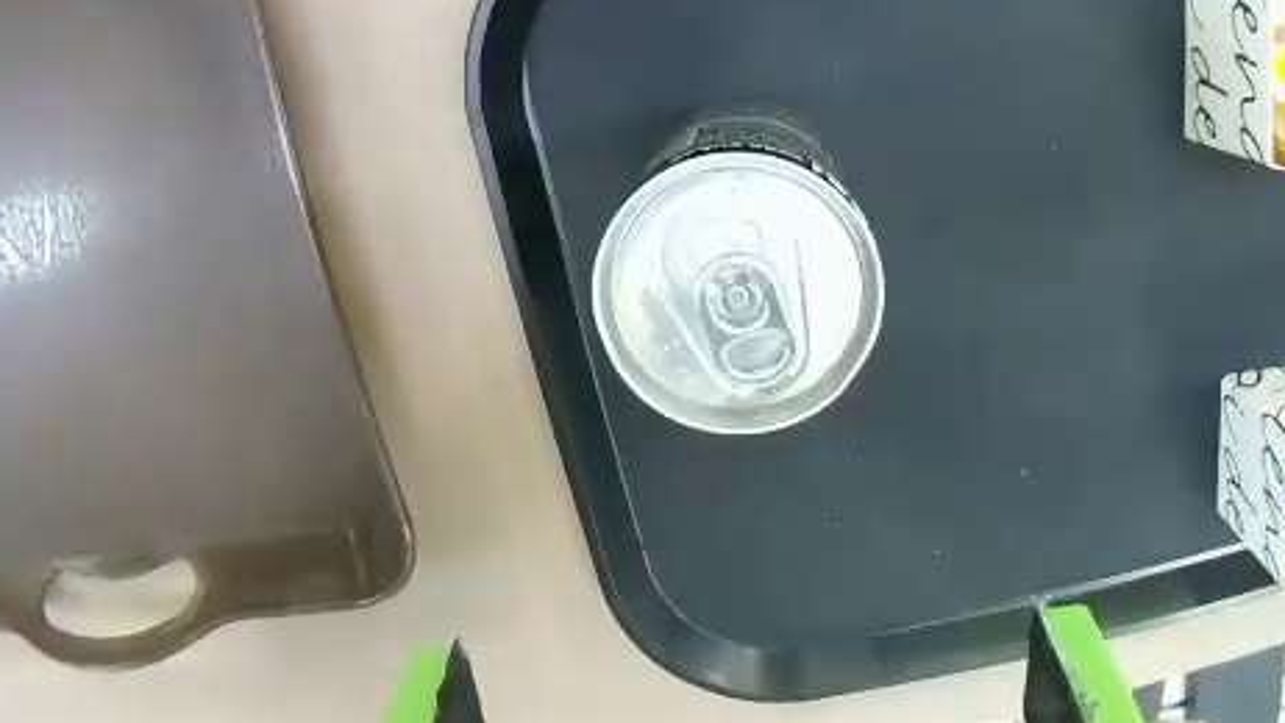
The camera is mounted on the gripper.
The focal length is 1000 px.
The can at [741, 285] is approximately 2 in in width.
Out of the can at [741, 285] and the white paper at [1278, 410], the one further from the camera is the white paper.
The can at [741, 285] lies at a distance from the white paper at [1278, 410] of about 8 in.
